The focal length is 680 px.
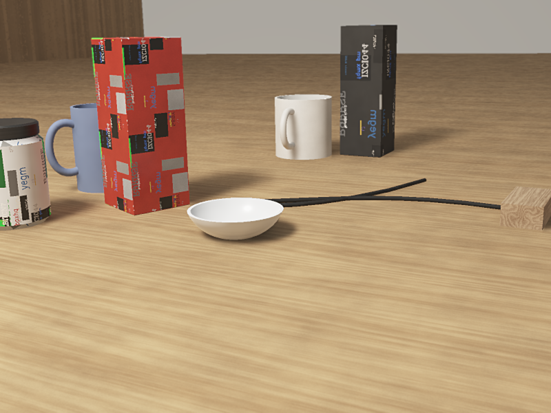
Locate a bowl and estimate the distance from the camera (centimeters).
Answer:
(235, 214), 71.1 centimeters

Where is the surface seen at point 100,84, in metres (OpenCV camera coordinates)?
(-0.195, -0.136, 0.761)

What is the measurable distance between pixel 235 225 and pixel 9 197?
24.2 cm

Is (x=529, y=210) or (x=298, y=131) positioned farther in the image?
(x=298, y=131)

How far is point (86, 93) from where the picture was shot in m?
2.296

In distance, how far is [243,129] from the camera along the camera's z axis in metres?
1.396

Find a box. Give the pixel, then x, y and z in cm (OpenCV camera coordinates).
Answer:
(141,122), at (-14.4, -9.0, 73.7)

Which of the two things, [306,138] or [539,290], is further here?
[306,138]

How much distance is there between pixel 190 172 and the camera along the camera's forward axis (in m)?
0.978

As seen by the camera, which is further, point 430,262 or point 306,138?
point 306,138

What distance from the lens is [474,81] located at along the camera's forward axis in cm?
247.1

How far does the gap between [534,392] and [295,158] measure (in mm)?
715

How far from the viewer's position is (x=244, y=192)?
33.52 inches

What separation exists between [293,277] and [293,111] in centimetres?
52.3

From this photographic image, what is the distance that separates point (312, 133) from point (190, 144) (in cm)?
26.6

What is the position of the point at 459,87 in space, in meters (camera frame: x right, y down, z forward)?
(0.609, -0.395, 2.260)

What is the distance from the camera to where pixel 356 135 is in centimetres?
107.0

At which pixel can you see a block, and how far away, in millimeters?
[526, 208], 672 millimeters

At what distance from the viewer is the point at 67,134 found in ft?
4.484

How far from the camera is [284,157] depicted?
1.069 m
